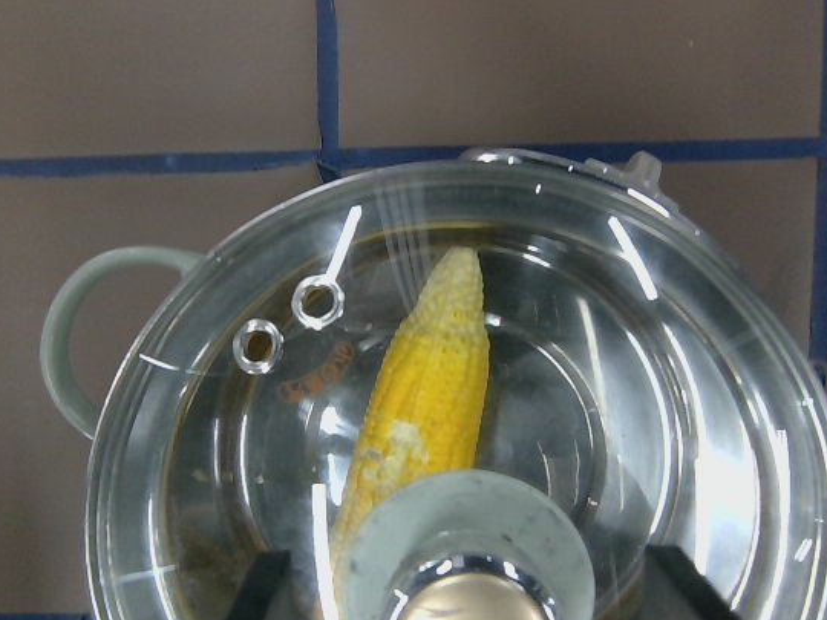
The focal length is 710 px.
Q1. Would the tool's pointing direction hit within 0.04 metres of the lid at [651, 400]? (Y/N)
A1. N

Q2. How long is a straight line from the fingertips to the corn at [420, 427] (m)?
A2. I'd put it at 0.107 metres.

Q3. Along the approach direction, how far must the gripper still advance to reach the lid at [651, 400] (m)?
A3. Still 0.137 metres.

